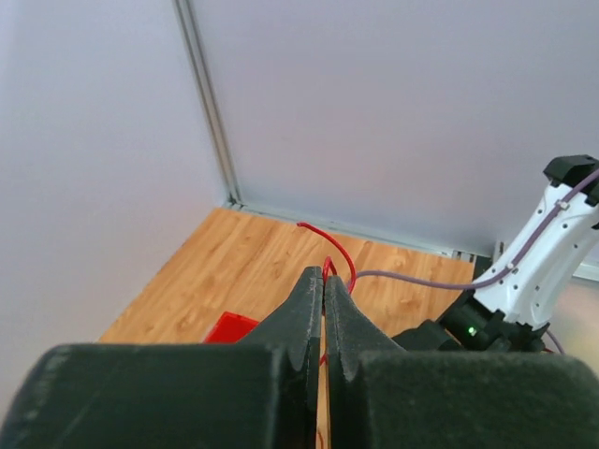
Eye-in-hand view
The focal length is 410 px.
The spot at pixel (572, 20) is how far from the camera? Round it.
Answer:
0.62 metres
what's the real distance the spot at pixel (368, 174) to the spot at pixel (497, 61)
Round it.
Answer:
0.37 metres
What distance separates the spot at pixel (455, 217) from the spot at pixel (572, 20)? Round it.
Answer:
0.46 metres
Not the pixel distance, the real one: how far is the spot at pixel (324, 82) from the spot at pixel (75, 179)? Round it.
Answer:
0.52 metres
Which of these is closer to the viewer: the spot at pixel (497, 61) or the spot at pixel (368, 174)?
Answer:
the spot at pixel (497, 61)
